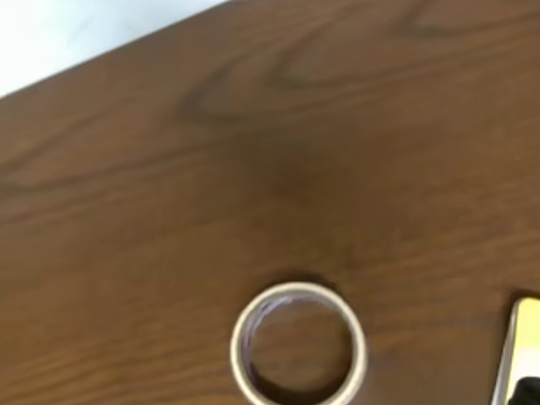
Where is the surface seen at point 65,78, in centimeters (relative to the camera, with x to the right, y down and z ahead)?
(-20.2, -12.3, 55.4)

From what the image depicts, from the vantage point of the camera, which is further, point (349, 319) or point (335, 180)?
point (335, 180)

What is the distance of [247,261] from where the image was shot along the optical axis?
0.44 meters

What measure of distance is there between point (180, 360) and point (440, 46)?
322mm

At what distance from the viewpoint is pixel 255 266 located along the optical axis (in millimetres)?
437

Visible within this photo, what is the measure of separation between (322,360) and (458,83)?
9.34 inches

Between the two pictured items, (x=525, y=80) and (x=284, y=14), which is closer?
(x=525, y=80)

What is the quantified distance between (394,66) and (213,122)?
0.16 metres

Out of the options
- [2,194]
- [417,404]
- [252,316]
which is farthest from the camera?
[2,194]

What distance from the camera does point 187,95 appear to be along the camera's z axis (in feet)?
1.68

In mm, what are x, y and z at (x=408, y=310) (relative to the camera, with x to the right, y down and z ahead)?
(95, 75, 400)

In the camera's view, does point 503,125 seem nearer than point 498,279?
No

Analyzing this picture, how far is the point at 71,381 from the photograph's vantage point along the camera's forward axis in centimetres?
43.5

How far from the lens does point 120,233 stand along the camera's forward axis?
1.557 ft

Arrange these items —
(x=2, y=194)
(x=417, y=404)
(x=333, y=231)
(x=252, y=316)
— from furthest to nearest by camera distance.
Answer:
(x=2, y=194), (x=333, y=231), (x=252, y=316), (x=417, y=404)

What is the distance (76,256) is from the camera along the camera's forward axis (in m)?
0.48

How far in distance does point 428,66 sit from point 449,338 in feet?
0.71

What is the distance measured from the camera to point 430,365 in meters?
0.38

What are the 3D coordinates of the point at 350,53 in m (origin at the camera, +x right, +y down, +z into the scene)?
(0.068, -0.126, 0.490)

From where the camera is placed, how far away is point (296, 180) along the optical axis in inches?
17.98

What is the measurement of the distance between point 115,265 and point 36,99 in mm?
205

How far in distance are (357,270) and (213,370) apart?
128 millimetres

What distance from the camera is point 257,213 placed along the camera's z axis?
1.486 feet
